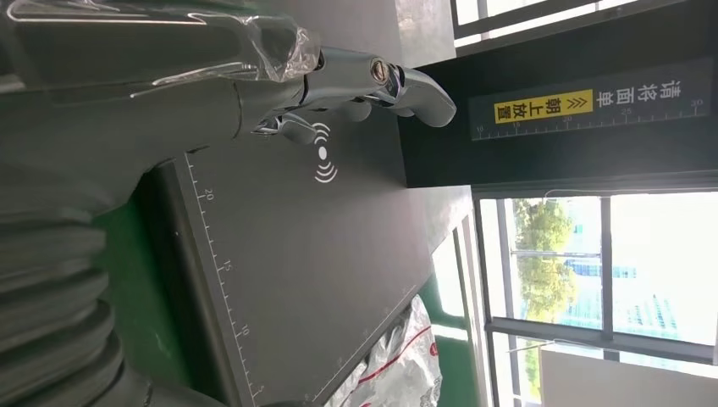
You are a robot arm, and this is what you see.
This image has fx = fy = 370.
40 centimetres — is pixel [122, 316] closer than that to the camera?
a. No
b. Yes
b. Yes
